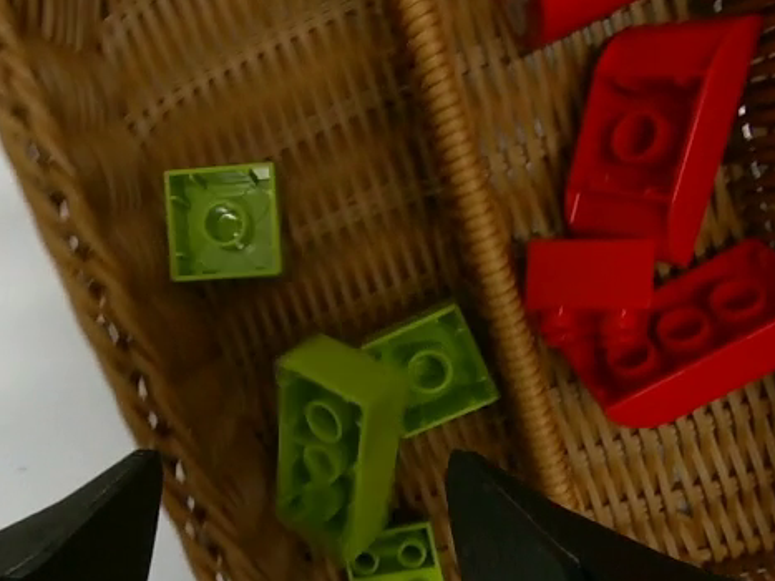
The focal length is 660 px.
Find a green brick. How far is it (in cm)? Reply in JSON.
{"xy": [223, 213], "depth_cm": 19.3}
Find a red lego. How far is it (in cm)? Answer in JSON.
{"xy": [669, 80], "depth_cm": 16.6}
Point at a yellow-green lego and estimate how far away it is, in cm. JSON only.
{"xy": [395, 578], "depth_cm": 22.2}
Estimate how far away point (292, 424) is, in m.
0.19
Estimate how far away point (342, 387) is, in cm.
18.0
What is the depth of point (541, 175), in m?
0.20
